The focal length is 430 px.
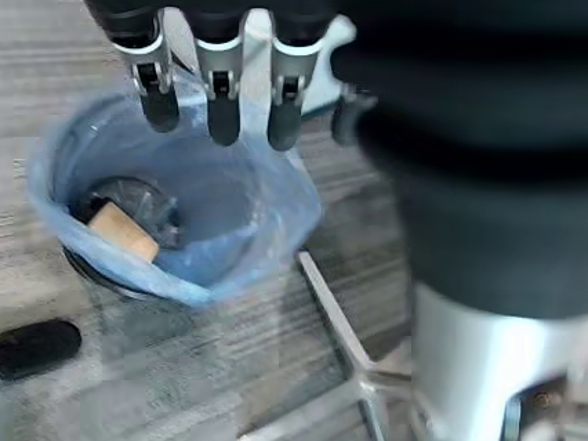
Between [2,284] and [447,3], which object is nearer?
[447,3]

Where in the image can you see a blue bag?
(238, 223)

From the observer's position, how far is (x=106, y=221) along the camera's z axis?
479mm

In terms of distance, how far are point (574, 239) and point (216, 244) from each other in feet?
1.618

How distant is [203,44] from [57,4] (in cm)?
63.3

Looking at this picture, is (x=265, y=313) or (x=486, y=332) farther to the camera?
(x=265, y=313)

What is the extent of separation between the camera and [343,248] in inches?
30.29

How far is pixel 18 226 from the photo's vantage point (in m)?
0.562

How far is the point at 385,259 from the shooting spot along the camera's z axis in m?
0.812

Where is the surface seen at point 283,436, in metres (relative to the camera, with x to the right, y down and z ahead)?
(-0.016, 0.329, 0.673)

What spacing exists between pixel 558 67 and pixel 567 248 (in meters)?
0.026

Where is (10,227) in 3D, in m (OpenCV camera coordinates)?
(-0.369, 0.009, 0.558)

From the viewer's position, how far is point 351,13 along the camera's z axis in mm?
60

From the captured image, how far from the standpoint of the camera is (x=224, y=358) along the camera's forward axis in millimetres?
652

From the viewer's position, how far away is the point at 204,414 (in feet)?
2.066

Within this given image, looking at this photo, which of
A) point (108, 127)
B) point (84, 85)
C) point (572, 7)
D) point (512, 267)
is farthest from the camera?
point (84, 85)

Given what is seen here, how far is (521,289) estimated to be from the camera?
0.068m

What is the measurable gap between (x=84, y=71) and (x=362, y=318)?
595 millimetres
